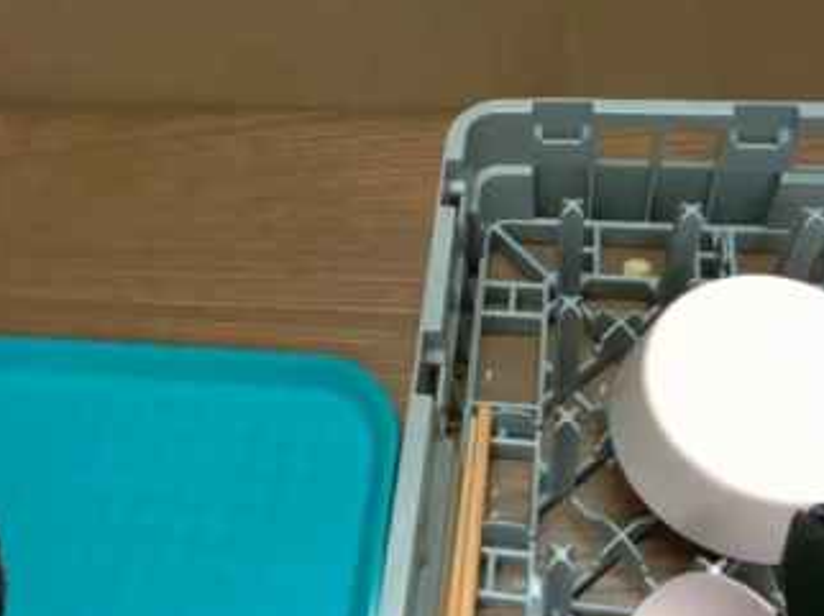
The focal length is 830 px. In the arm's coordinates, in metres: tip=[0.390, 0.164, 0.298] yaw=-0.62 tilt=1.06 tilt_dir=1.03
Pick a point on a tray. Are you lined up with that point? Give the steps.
Tray: at (180, 469)
Going straight down, the gripper lands: below the image
Gap right in the image ≈ -0.156 m
Gap up in the image ≈ 0.128 m
Image right, in the arm's axes = (cos(yaw), sin(yaw)) = (cos(-0.62), sin(-0.62)) = (0.814, -0.581)
Image up, in the arm's axes = (-sin(yaw), cos(yaw)) = (0.581, 0.814)
Move = gap right × image right + gap up × image up = -0.156 × (0.814, -0.581) + 0.128 × (0.581, 0.814) = (-0.053, 0.195) m
Target = tip + move = (0.390, 0.164) + (-0.053, 0.195) = (0.337, 0.359) m
Length of the move = √((-0.053)² + 0.195²) = 0.202 m
Lined up (within 0.02 m)? 0.202 ≥ 0.02, so no
